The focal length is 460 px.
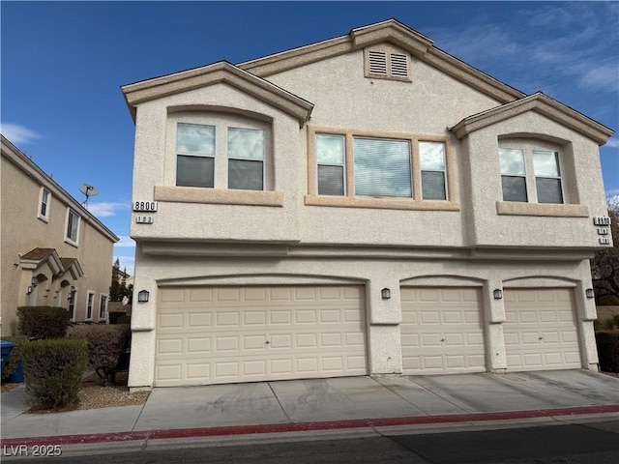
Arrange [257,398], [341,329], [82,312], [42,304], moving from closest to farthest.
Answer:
[257,398], [341,329], [42,304], [82,312]

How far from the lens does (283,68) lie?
11531 mm

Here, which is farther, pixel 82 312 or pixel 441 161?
pixel 82 312

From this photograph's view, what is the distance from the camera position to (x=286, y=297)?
35.2ft

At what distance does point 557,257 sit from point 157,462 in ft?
35.2

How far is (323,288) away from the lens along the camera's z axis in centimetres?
1101

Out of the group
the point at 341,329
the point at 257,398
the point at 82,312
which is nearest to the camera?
the point at 257,398

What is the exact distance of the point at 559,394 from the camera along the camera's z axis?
31.4 ft

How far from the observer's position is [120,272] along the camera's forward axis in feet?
160

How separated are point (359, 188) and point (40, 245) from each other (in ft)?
39.3

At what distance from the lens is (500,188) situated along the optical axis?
11648 millimetres

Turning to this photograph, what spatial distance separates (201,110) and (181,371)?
18.9 feet

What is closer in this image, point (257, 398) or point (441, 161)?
point (257, 398)

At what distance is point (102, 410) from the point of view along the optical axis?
8.10m

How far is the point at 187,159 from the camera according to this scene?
10234 mm

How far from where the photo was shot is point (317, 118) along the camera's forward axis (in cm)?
1141

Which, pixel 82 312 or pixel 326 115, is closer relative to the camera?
pixel 326 115

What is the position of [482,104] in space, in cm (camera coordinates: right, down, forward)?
(475, -350, 1269)

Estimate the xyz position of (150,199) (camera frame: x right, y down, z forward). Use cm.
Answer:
(-331, -67, 959)

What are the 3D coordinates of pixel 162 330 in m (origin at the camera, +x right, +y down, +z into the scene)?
(-3.18, 2.12, 9.95)

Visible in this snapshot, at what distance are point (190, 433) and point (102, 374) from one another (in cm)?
409

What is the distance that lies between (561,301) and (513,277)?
5.65ft

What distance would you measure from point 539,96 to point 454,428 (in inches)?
359
